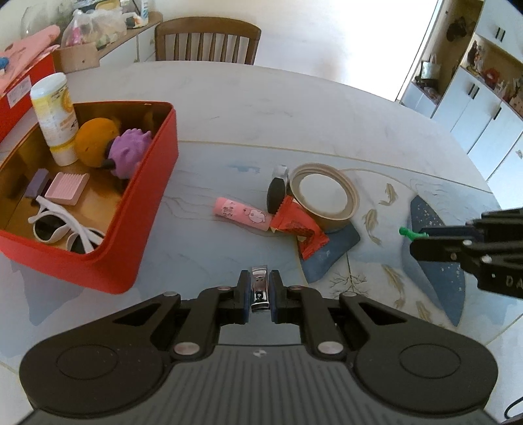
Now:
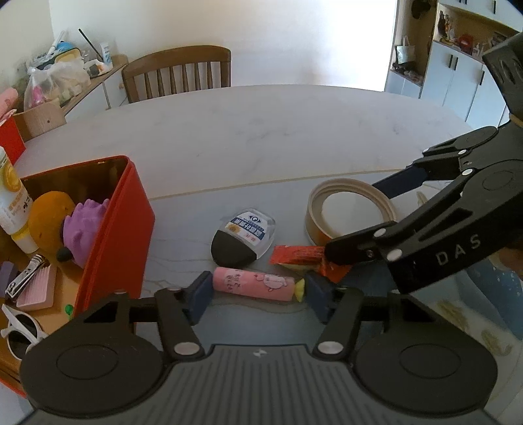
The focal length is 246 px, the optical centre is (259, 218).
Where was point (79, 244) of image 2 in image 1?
[124, 158]
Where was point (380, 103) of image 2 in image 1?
[380, 108]
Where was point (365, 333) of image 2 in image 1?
[316, 263]
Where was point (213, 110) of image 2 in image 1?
[235, 83]
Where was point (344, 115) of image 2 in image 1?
[344, 111]
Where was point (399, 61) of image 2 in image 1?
[422, 76]
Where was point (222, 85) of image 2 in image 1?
[246, 61]
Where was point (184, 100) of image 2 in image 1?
[211, 68]
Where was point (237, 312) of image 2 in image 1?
[228, 227]
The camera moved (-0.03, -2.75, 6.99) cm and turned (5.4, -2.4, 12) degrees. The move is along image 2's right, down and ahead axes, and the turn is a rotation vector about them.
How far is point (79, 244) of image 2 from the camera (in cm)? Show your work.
Match in image 1: (124, 158)
Lens distortion: too large to triangulate
Depth by eye ≈ 13.1 cm
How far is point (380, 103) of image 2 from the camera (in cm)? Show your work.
Match in image 1: (380, 108)
Lens distortion: too large to triangulate
Depth by eye ≈ 40.7 cm
